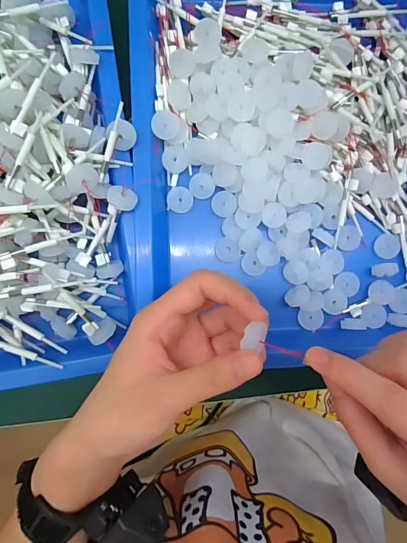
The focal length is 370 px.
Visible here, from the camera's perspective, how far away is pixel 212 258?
30.6 cm

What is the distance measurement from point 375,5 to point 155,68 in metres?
0.191

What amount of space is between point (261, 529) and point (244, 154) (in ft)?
0.973

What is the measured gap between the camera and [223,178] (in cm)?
28.8

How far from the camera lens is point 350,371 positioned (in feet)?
0.575

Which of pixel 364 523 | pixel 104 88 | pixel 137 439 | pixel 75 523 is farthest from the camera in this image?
pixel 364 523

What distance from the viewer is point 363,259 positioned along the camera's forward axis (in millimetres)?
305

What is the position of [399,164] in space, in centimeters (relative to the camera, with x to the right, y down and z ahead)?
(16.7, -9.1, 29.4)

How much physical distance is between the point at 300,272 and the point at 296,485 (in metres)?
0.223

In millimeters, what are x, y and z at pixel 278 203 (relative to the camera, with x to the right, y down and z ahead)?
(63, -56, 292)

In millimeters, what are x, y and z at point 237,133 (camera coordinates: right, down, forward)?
(28, -107, 275)

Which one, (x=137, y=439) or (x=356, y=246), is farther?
(x=356, y=246)

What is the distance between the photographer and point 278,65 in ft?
0.934

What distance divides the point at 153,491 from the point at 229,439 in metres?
0.146

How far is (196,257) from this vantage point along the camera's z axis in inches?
12.07

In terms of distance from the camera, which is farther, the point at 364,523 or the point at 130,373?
the point at 364,523

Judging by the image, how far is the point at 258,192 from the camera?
0.282 m

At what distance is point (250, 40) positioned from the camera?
11.26 inches

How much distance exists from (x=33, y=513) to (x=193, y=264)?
0.198 metres

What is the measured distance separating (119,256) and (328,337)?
0.184 meters

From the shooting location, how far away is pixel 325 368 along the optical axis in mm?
181

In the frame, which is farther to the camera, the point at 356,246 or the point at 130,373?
the point at 356,246

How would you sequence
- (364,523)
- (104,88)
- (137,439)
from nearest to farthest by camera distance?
1. (137,439)
2. (104,88)
3. (364,523)
